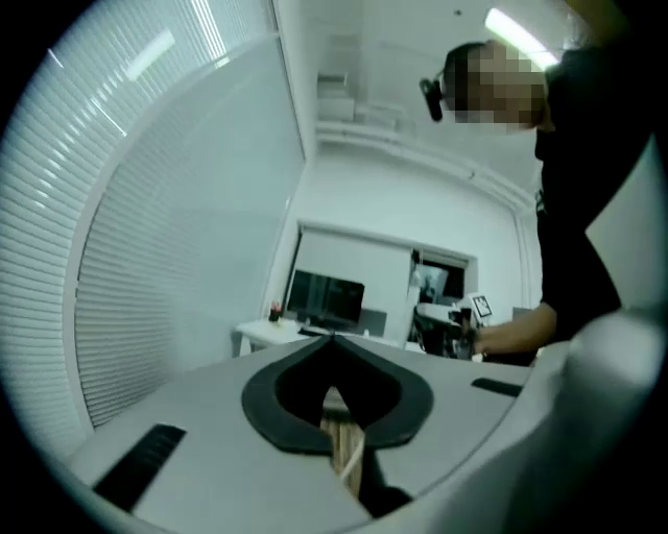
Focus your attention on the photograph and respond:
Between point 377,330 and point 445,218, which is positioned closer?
point 377,330

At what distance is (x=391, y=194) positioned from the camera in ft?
5.550

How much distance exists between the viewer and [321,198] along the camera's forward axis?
5.532 ft

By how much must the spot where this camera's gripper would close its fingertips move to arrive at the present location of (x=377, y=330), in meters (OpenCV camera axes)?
(0.391, 0.539, 1.190)

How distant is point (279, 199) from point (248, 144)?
54.2 centimetres

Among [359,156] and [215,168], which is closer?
[215,168]

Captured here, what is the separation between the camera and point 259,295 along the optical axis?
3.837 ft

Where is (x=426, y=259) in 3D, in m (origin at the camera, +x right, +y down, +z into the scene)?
(1.133, -0.050, 1.727)

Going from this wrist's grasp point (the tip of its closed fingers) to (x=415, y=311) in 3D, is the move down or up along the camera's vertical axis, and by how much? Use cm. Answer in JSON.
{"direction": "down", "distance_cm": 4.3}

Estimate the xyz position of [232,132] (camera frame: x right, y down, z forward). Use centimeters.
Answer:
(-45.5, -59.6, 52.0)

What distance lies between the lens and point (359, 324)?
4.327ft

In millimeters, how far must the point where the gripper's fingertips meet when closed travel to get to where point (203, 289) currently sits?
776

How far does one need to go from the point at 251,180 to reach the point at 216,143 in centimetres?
31.6

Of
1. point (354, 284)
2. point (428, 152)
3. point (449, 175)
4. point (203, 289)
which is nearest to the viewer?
point (203, 289)

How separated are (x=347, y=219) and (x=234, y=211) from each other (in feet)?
3.739

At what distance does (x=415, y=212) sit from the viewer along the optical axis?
164.3cm

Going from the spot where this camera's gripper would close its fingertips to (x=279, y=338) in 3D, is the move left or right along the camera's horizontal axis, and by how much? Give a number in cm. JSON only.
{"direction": "left", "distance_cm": 32.0}

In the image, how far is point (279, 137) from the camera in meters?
0.907

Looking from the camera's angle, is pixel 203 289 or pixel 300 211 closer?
pixel 203 289

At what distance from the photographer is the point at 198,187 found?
1.531 ft

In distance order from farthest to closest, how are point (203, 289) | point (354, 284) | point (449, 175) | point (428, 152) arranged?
point (449, 175) > point (428, 152) > point (354, 284) > point (203, 289)

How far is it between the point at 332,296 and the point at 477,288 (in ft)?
5.547

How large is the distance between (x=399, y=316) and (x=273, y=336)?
1237 millimetres

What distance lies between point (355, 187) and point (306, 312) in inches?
57.32

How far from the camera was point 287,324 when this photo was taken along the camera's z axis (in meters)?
1.189

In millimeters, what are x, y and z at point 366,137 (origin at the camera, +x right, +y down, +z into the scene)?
(408, -1486, 1535)

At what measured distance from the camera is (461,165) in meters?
1.449
